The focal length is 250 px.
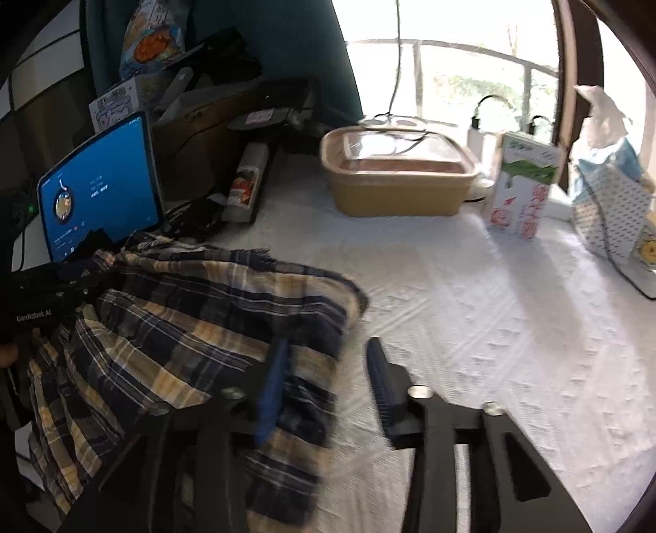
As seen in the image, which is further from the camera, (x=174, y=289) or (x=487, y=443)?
(x=174, y=289)

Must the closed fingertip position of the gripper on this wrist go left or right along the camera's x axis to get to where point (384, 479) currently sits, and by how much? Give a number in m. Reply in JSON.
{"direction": "right", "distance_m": 0.030}

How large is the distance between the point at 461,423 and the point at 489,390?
84 mm

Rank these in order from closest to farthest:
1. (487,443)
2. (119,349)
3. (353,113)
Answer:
(487,443)
(119,349)
(353,113)

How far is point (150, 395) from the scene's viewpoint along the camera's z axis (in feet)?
0.30

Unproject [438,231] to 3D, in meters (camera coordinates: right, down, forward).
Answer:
(0.111, -0.049, 0.228)

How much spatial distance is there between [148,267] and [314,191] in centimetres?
21.5

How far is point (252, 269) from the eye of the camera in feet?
0.46

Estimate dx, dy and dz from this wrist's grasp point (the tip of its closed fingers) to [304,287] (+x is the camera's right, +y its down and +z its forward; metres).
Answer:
(-0.013, -0.033, 0.010)

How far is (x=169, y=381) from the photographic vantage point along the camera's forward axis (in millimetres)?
100

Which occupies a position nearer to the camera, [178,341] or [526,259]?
[178,341]

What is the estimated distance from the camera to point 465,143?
251 millimetres

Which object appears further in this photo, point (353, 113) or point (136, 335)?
point (353, 113)

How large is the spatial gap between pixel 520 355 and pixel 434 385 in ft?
0.23

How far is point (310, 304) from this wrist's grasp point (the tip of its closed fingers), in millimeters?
26

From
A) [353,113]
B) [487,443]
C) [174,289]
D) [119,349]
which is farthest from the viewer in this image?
[353,113]

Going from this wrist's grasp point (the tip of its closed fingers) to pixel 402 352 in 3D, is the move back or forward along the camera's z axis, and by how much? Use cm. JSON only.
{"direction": "forward", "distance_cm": 2.2}

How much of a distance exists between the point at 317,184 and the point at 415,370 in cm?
25.8

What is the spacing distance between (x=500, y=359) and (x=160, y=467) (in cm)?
18.6

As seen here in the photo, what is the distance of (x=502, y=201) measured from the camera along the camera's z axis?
198 millimetres

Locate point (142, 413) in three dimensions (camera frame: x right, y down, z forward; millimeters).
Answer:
(-86, 62, 83)

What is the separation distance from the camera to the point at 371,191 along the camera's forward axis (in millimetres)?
220

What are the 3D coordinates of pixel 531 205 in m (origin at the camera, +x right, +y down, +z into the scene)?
(0.204, -0.075, 0.182)

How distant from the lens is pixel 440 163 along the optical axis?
210 mm

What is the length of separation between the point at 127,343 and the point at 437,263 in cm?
23.2

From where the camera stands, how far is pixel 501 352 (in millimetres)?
137

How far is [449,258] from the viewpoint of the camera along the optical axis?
0.20 metres
